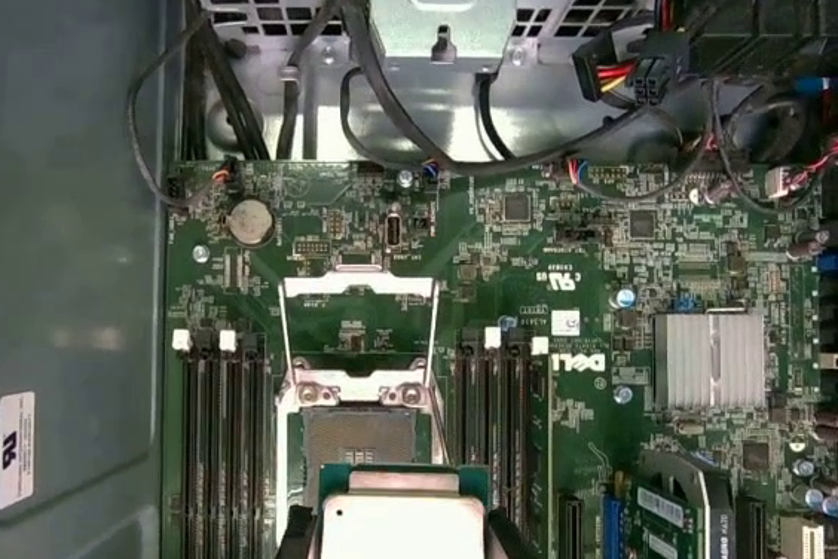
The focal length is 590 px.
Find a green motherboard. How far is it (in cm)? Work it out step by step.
Pixel: (544, 307)
Edge pixels: (164, 386), (815, 404)
Size in pixels = √((815 − 164)² + (404 − 386)²) = 651 px
Actual size ≈ 30.1 cm
Depth = focal length × actual size / size in pixels = 590 × 30.1 / 651 = 27.3 cm
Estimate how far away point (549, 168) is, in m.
0.275
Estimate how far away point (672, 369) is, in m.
0.260
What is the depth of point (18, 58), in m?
0.158
